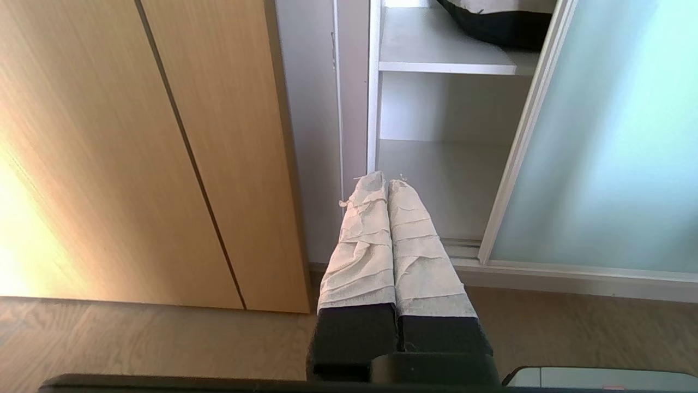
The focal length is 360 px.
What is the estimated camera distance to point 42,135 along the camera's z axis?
47.8 cm

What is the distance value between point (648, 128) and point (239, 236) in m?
0.716

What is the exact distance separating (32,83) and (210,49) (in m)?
0.231

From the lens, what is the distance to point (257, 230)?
0.594 meters

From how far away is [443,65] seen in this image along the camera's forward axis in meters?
0.669

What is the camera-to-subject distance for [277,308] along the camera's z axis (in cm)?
78.9

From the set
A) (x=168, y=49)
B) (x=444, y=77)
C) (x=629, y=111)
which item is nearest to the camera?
(x=168, y=49)

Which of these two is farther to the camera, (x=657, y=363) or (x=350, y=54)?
(x=657, y=363)

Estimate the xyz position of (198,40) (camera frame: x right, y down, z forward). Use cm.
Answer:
(-17.3, -18.7, 40.1)

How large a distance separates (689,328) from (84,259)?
1312 millimetres

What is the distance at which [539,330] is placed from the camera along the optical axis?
0.809 meters

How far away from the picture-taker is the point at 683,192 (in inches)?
26.35

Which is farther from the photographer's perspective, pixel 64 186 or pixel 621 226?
pixel 621 226

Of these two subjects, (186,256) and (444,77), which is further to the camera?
(444,77)

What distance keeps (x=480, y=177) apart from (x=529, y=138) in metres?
0.509

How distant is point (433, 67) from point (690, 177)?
0.515 meters

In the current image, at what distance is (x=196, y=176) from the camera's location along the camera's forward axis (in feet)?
1.709

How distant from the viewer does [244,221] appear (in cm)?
58.1

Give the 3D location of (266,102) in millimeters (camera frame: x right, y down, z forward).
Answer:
(-107, -129, 452)

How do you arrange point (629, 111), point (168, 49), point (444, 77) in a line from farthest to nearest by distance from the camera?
point (444, 77) > point (629, 111) > point (168, 49)

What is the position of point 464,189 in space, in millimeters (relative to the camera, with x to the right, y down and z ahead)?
(350, -41, 1076)

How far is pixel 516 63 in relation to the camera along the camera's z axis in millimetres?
663

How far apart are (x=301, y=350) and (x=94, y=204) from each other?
50.0 centimetres
